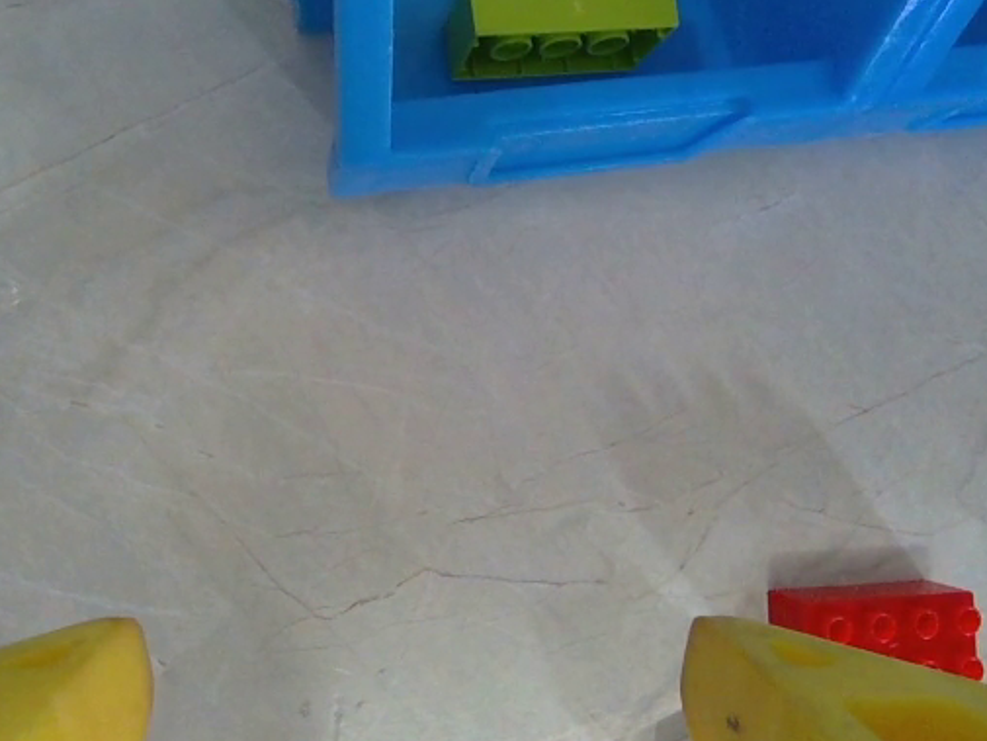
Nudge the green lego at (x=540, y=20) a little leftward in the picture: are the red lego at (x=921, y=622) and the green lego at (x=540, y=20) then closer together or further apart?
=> Further apart
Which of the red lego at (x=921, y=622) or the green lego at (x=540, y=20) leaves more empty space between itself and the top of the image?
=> The red lego
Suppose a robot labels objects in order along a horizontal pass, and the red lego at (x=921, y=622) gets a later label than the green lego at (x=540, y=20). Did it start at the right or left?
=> Left
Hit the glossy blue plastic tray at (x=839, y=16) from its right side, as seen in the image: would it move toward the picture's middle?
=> Yes
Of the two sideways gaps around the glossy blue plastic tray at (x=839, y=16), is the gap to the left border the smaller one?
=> No
